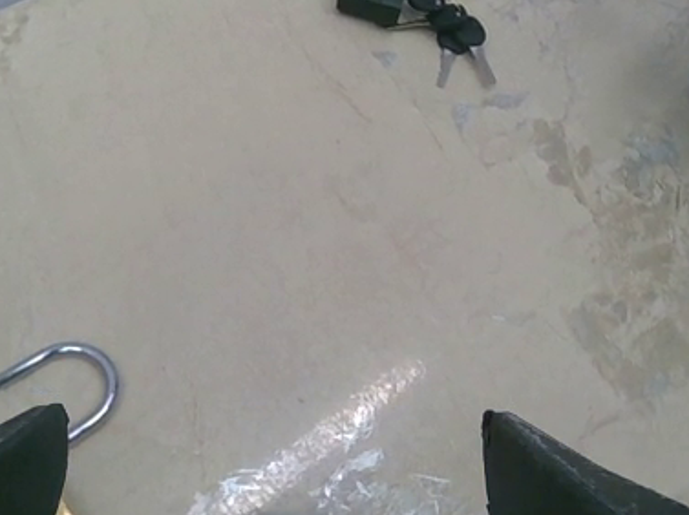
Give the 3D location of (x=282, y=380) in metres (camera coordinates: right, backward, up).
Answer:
(-0.036, -0.407, -0.071)

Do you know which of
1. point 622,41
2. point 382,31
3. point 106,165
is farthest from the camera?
point 622,41

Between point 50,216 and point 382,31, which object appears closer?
point 50,216

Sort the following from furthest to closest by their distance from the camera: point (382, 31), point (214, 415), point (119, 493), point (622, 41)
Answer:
point (622, 41)
point (382, 31)
point (214, 415)
point (119, 493)

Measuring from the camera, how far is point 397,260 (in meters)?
0.461

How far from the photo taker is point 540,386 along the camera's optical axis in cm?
44.1

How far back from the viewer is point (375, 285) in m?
0.449

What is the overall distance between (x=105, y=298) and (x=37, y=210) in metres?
0.072

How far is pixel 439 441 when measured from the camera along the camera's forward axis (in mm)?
410

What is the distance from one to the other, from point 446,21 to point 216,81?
0.598ft

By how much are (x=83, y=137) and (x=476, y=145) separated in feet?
0.882

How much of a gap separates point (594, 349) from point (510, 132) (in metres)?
0.171

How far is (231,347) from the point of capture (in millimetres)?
409

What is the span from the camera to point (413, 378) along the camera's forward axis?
425 mm

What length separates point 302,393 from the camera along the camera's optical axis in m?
0.406

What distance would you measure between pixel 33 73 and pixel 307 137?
0.186 m

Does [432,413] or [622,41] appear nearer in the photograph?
[432,413]

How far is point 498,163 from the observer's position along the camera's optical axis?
516 mm

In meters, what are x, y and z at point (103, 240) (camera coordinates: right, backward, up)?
(-0.145, -0.424, 0.010)

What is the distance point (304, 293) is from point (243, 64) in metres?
0.180

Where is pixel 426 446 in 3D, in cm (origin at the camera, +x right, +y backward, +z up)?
(4.7, -40.7, -10.9)

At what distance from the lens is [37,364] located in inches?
14.94

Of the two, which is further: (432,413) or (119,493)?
(432,413)
